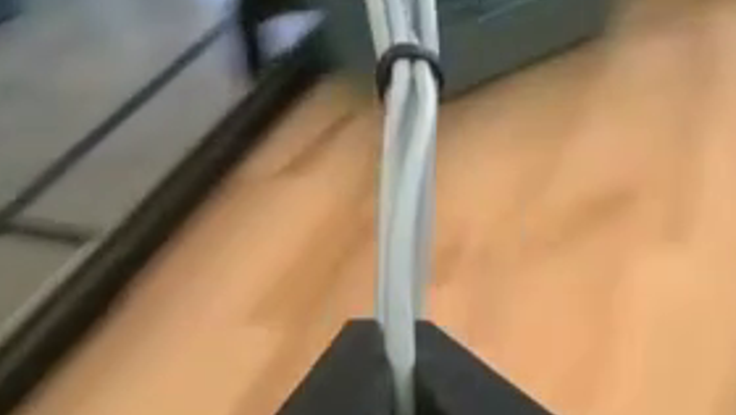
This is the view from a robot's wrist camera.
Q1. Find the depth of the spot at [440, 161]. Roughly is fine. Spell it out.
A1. Forty-eight centimetres

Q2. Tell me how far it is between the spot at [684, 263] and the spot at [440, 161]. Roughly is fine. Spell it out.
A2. Fifteen centimetres

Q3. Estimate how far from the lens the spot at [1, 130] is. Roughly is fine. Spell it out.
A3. Two hundred sixty-six centimetres

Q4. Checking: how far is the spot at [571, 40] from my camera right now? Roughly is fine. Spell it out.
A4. Fifty-six centimetres

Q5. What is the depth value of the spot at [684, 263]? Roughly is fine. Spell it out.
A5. Thirty-eight centimetres

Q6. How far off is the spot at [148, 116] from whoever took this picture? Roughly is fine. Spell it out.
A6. Two hundred fifty-six centimetres

